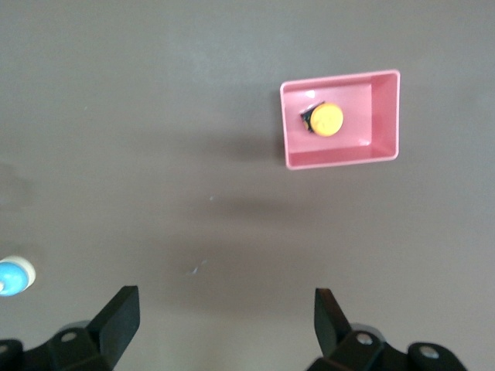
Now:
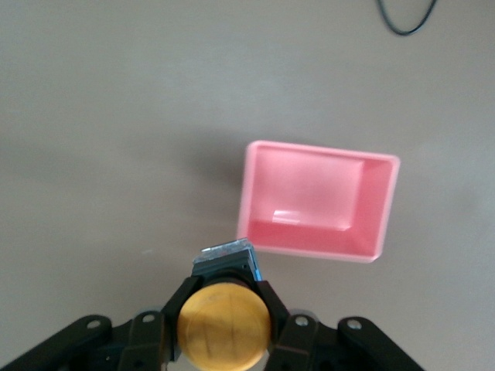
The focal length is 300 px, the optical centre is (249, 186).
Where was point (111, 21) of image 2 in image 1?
[146, 15]
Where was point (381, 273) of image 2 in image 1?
[405, 175]
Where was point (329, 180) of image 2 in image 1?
[346, 105]
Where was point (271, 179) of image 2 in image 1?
[299, 115]
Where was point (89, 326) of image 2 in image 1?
on the gripper
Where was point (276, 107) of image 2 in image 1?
[291, 55]
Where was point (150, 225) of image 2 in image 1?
[210, 175]
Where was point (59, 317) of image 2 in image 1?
[155, 264]
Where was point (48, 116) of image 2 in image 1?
[113, 105]
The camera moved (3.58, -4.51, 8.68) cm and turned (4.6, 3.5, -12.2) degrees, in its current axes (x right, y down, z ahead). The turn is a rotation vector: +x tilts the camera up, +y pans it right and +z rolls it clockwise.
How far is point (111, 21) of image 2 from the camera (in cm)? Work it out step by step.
Match in image 1: (146, 15)
Lens distortion: small
Corrected for the turn = (146, 15) rotated by (-4.6, -3.5, 12.2) degrees = (166, 24)
Parallax in x = 166 − 111 = 55 px
Pixels from centre = 166 − 249 = -83 px
Depth = (focal length × move right − pixels from centre × move ahead) / parallax = (300 × 3.58 − (-83) × 8.68) / 55 = (1074 − (-720.44)) / 55 = 1794.44 / 55 = 32.6 cm
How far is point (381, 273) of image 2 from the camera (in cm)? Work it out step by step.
Match in image 1: (405, 175)
Lens distortion: small
Corrected for the turn = (405, 175) rotated by (-4.6, -3.5, 12.2) degrees = (379, 229)
Parallax in y = 229 − 273 = -44 px
Pixels from centre = 229 − 186 = 43 px
Depth = (focal length × move down − pixels from centre × move ahead) / parallax = (300 × (-4.51) − 43 × 8.68) / (-44) = (-1353 − 373.24) / (-44) = -1726.24 / (-44) = 39.2 cm
